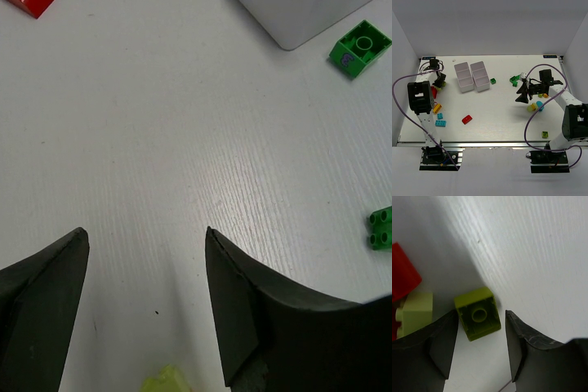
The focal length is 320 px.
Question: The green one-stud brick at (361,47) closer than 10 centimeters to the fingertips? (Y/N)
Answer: N.

